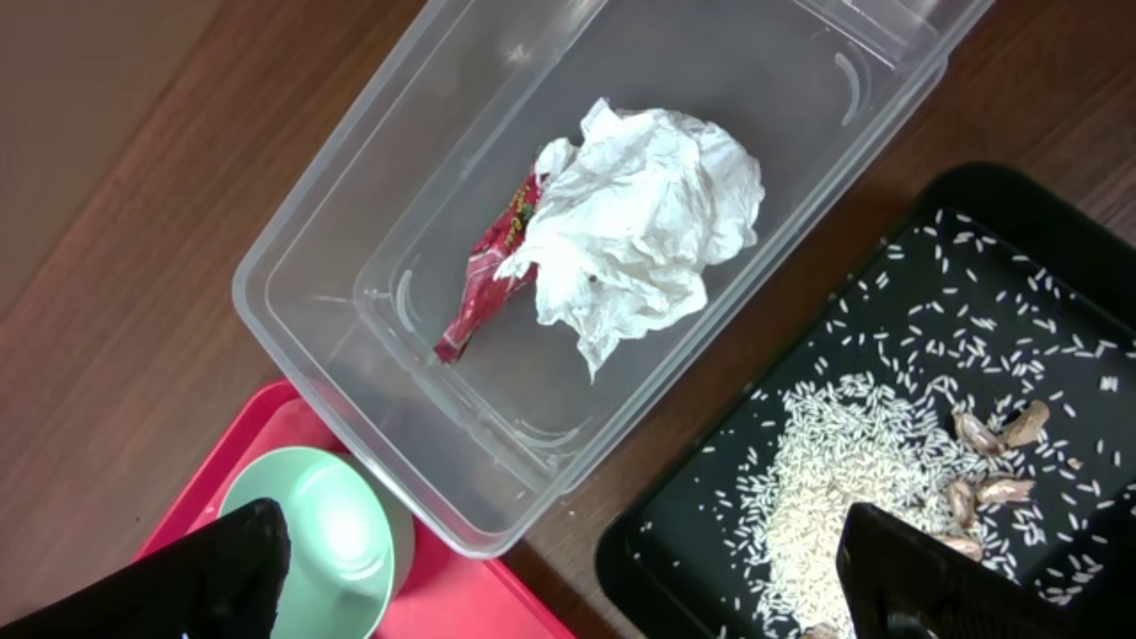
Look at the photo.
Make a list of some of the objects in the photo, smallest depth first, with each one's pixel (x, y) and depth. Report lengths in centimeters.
- brown garlic clove: [1001, 490]; 27.3 cm
- brown garlic clove: [1026, 428]; 27.3 cm
- brown garlic clove: [959, 496]; 27.7 cm
- brown garlic clove: [970, 428]; 27.9 cm
- black tray: [1019, 256]; 28.0 cm
- crumpled white tissue: [623, 229]; 29.5 cm
- red wrapper: [485, 295]; 32.9 cm
- red tray: [446, 593]; 34.4 cm
- green cup: [352, 544]; 34.8 cm
- clear plastic container: [350, 286]; 35.9 cm

